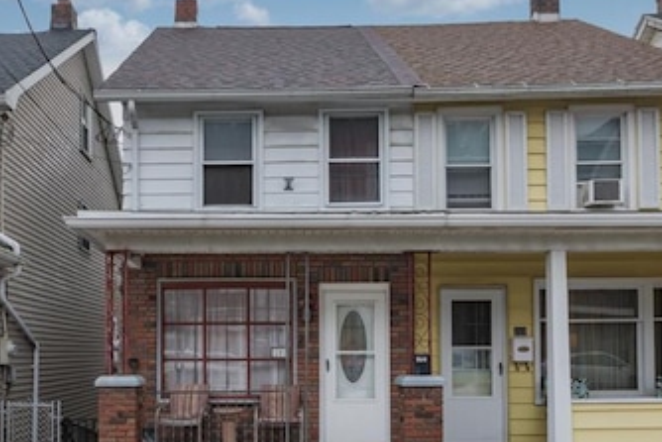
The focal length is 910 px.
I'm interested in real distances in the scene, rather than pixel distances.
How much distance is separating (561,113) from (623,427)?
4192mm

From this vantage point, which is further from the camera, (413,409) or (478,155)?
(478,155)

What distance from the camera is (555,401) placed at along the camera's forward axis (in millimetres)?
10319

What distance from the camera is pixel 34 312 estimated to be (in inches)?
548

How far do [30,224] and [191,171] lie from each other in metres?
3.53

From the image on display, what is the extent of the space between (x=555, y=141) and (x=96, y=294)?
10112mm

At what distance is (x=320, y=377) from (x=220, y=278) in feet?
5.78

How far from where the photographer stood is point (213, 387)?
11497 millimetres

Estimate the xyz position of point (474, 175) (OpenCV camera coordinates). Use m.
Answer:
(1.90, -0.61, 12.32)

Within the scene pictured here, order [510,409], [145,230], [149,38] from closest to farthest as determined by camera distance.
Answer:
[145,230]
[510,409]
[149,38]

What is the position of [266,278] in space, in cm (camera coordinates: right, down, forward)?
(-82, 73, 1157)

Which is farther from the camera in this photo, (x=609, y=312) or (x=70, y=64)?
(x=70, y=64)

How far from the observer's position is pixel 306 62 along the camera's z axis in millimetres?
12882

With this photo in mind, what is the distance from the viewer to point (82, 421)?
50.2ft

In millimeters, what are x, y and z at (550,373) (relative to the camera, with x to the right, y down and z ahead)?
(2430, 1702, 10358)

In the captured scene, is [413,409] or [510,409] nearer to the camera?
[413,409]

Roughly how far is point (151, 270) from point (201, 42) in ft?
14.2

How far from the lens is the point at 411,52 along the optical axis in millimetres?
13796

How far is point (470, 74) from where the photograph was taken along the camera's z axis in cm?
1245

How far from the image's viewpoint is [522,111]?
12.3 m

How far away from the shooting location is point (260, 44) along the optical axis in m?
14.0

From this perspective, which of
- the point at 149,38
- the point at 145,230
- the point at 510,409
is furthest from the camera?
the point at 149,38

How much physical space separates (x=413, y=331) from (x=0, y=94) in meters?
6.36
